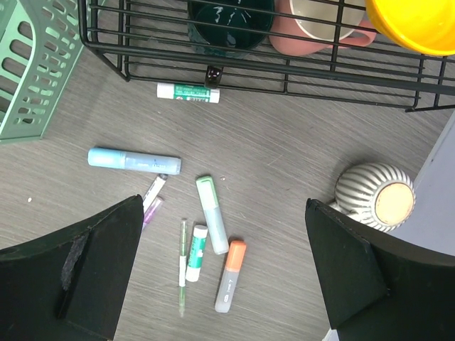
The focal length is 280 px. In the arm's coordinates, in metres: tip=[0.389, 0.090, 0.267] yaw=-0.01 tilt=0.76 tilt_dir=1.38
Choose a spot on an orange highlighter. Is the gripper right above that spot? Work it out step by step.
Orange highlighter: at (237, 248)
Going straight down, the gripper lands at: (195, 160)
Gap right in the picture ≈ 0.059 m
Gap up in the picture ≈ -0.128 m
Picture right, in the arm's axes = (cos(yaw), sin(yaw)) = (cos(-0.01), sin(-0.01)) = (1.000, -0.010)
Picture up, in the arm's axes = (-sin(yaw), cos(yaw)) = (0.010, 1.000)
Move = gap right × picture right + gap up × picture up = 0.059 × (1.000, -0.010) + (-0.128) × (0.010, 1.000) = (0.058, -0.129) m
New position = tip + move = (0.389, 0.090) + (0.058, -0.129) = (0.447, -0.039) m
Length of the move = √(0.058² + (-0.129)²) = 0.141 m
Lined up (within 0.02 m)? 0.141 ≥ 0.02, so no
